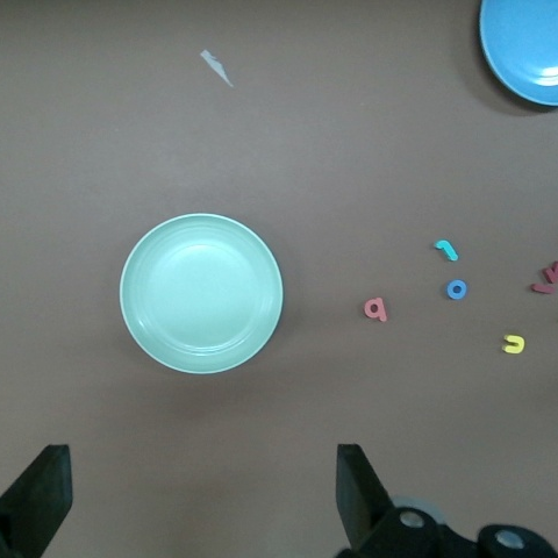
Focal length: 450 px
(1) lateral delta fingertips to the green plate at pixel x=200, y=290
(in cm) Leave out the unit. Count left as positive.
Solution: 3.2
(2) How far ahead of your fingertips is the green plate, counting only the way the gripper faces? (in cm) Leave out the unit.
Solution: 40.8
